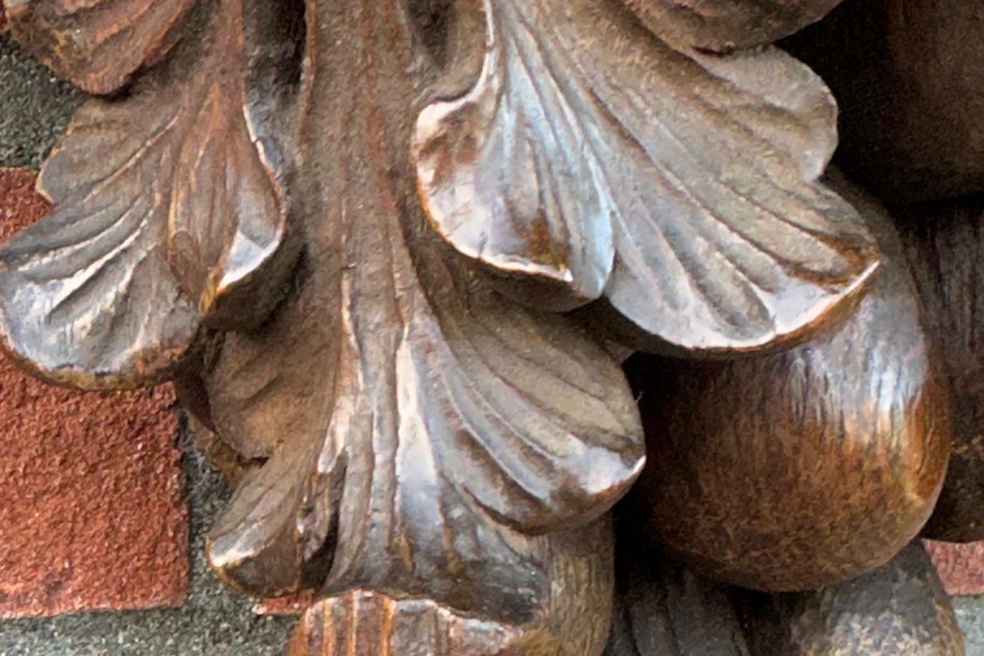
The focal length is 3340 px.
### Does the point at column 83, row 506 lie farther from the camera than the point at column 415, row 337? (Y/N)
Y

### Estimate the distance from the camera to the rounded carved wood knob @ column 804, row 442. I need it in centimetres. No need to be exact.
Around 41 centimeters

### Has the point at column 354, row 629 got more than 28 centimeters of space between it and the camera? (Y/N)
Y

